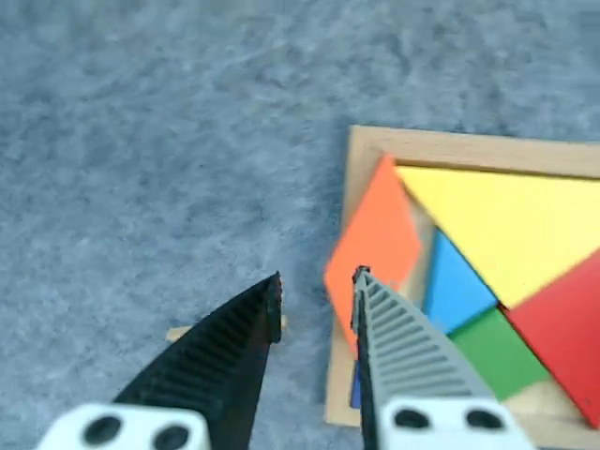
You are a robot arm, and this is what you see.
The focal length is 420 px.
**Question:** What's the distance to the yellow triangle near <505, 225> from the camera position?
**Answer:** 14.8 centimeters

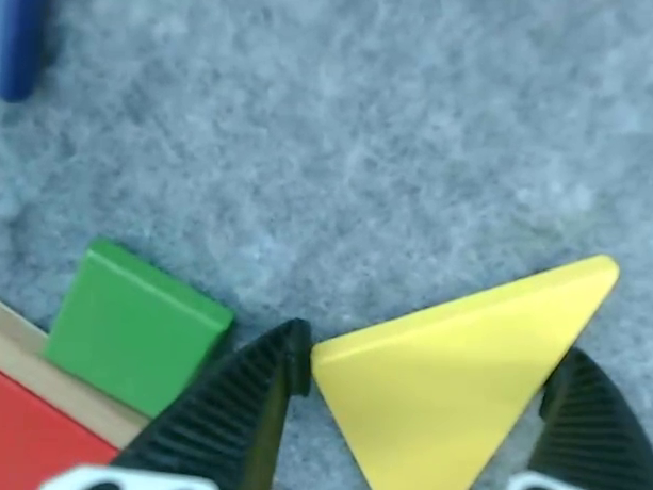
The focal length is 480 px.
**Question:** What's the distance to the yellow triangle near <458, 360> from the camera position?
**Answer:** 10.5 centimeters

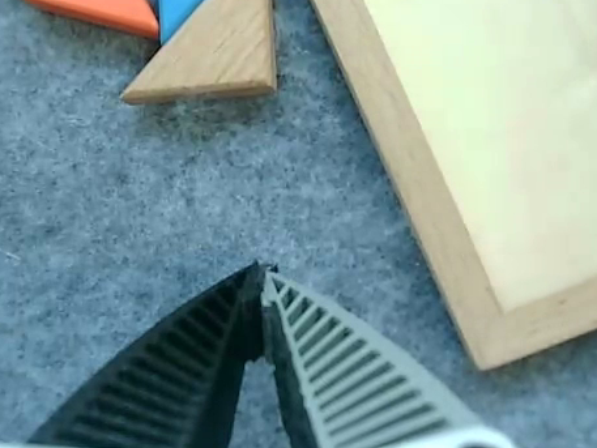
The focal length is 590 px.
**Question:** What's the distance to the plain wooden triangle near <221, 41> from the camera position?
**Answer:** 12.5 centimeters

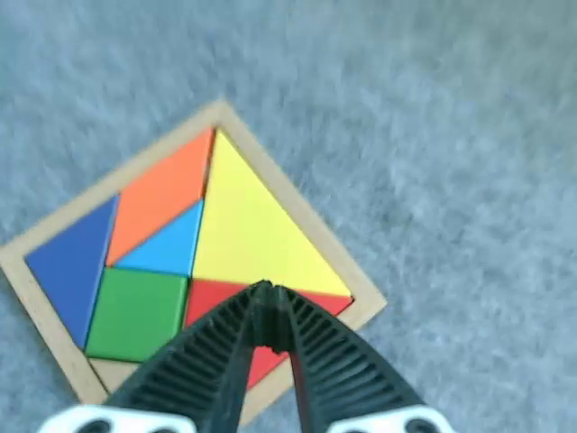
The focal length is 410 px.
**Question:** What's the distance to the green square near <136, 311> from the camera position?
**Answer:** 16.6 centimeters

